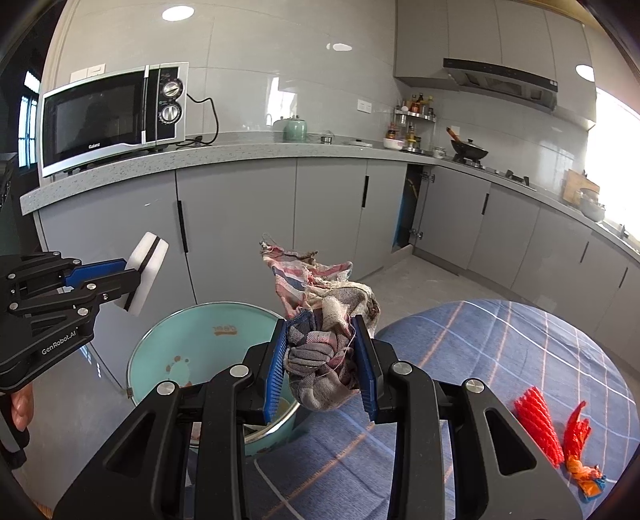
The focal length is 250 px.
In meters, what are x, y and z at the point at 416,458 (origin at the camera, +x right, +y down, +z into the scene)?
(0.023, 0.045, 0.040)

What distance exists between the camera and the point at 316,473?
0.136 metres

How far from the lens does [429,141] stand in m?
1.921

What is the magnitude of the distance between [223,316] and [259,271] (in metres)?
0.513

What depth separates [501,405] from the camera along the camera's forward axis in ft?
0.166

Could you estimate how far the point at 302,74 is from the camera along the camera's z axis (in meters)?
1.154

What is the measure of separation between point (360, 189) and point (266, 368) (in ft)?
3.456

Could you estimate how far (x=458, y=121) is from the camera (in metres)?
1.656

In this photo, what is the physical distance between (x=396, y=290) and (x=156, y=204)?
1317mm

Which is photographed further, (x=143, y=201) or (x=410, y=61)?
(x=410, y=61)

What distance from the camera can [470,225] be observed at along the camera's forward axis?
4.769 ft

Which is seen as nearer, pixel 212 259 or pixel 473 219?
pixel 212 259

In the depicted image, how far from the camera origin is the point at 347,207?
3.395ft

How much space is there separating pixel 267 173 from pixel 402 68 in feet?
6.088

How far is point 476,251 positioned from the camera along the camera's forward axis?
1476 mm

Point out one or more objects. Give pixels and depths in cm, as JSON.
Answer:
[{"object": "blue checked tablecloth", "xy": [499, 352], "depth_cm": 25.1}]

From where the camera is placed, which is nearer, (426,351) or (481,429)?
(481,429)

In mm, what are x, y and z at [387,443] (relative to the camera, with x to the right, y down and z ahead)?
(59, 151, 161)
